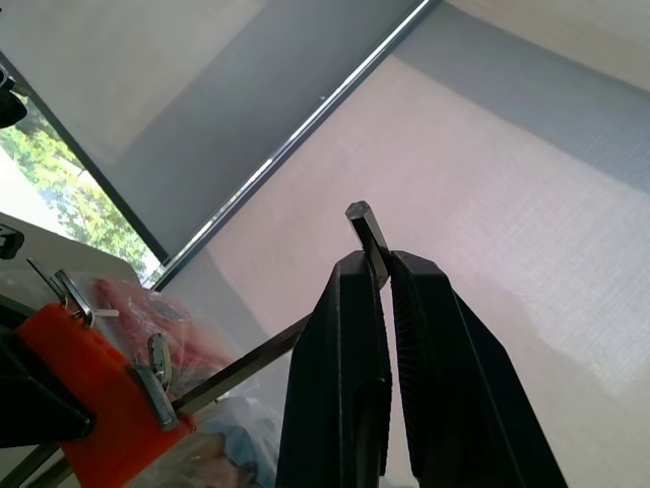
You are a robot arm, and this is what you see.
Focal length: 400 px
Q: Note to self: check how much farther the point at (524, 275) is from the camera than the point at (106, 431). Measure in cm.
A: 49.3 cm
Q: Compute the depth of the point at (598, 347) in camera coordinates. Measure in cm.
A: 53.6 cm
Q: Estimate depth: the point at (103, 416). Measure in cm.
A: 12.1 cm
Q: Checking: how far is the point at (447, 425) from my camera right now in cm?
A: 6.4 cm
